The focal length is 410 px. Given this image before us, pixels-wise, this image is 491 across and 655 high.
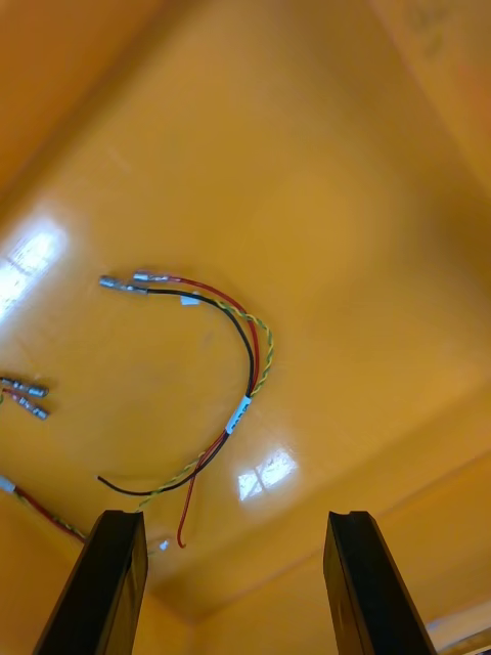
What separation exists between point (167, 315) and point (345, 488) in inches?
5.72

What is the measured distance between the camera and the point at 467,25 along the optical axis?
0.401ft

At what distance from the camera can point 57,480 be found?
23.3 centimetres

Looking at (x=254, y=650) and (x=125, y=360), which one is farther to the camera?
(x=254, y=650)

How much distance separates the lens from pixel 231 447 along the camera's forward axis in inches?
8.81

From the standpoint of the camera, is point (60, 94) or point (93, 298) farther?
point (93, 298)

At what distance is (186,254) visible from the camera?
182mm

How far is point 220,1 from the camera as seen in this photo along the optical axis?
0.480 ft

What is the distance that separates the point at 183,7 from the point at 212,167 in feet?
0.18

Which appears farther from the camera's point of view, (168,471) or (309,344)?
(168,471)

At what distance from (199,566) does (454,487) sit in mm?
165

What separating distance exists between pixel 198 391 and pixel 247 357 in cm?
3.2

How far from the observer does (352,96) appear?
15.8 cm

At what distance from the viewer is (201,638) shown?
0.27 m

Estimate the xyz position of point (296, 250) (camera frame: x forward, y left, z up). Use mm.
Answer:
(182, -27, 35)

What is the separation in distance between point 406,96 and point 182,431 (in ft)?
0.61

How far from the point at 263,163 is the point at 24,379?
0.16m

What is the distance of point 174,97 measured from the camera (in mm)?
158

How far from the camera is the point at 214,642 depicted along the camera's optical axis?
261 mm

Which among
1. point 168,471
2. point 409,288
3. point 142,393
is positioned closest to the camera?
point 409,288

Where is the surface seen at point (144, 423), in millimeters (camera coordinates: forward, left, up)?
(217, 50, -52)

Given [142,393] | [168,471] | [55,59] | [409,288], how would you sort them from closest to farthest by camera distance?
[55,59]
[409,288]
[142,393]
[168,471]

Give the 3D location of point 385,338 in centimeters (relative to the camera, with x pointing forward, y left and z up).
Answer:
(19.9, -7.3, -0.5)
